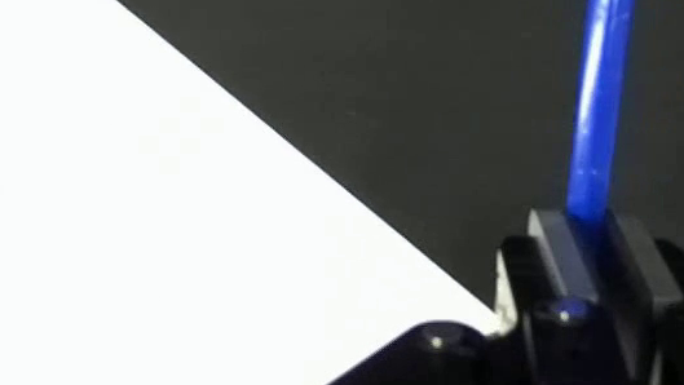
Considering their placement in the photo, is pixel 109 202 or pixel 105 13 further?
pixel 109 202

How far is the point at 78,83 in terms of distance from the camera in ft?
0.84

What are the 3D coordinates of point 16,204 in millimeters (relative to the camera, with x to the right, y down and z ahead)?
(-108, 4, 307)

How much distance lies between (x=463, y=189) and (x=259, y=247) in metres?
0.07

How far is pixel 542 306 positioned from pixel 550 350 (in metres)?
0.01

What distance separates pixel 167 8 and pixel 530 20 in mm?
93

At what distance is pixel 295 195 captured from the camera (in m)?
0.26

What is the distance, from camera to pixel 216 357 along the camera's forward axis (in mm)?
328

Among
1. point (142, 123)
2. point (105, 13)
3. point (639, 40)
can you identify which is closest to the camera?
point (639, 40)

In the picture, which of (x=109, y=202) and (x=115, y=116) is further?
(x=109, y=202)

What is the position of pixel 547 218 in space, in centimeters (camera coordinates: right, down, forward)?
(3.7, 0.5, 15.6)

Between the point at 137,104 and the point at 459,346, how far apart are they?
15.8 cm

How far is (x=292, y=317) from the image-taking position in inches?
11.64

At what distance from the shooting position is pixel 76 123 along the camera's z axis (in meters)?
0.27

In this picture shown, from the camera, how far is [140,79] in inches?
9.75

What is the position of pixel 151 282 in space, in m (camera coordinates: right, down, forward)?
(-0.064, 0.030, 0.309)

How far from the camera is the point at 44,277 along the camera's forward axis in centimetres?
33.1

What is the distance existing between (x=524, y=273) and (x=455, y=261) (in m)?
0.11

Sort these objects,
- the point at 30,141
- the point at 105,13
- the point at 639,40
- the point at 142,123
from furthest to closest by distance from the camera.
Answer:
the point at 30,141, the point at 142,123, the point at 105,13, the point at 639,40

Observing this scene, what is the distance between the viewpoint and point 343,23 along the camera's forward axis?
0.21 m

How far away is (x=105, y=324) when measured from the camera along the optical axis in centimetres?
33.9

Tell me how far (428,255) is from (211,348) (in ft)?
0.35
